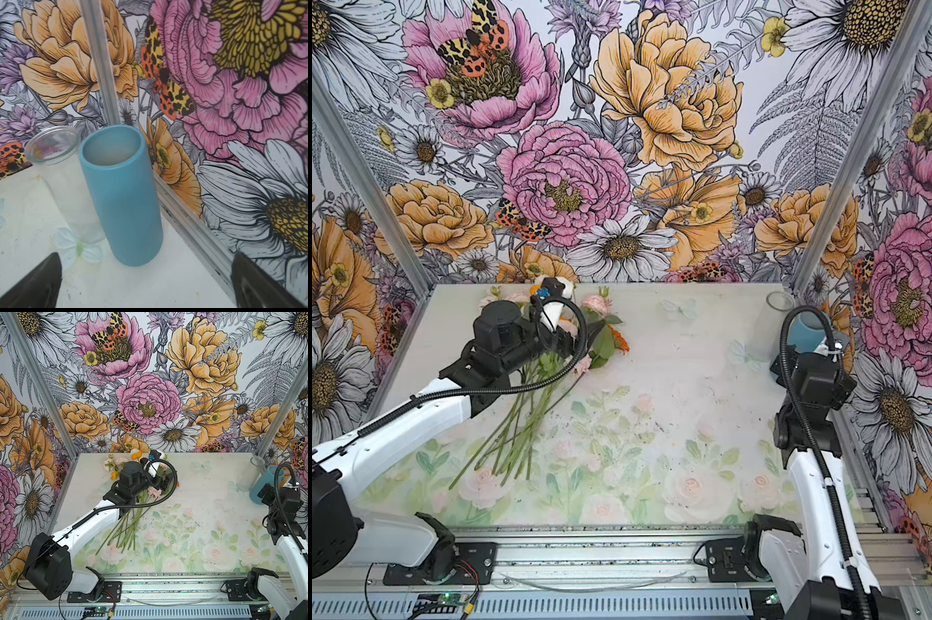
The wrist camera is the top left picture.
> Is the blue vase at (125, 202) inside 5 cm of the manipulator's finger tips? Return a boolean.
false
